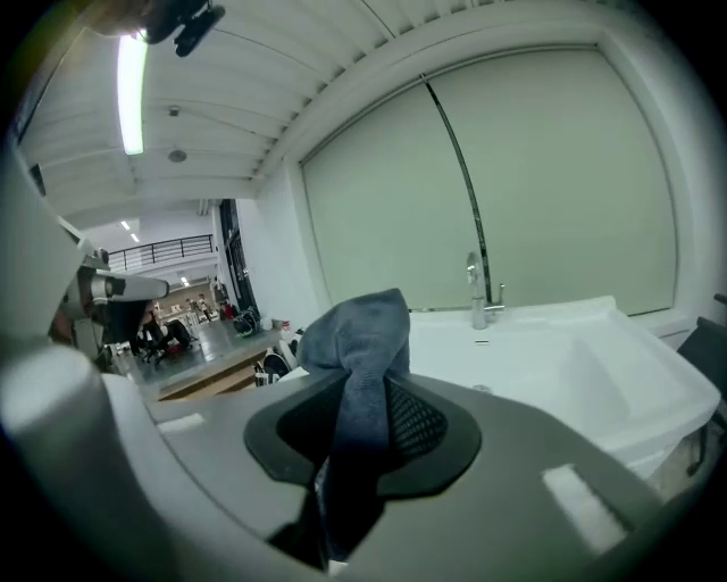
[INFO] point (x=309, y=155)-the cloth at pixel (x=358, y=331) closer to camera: cloth at pixel (x=358, y=331)
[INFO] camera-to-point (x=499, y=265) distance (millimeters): 977
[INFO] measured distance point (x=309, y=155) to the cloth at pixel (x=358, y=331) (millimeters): 2378
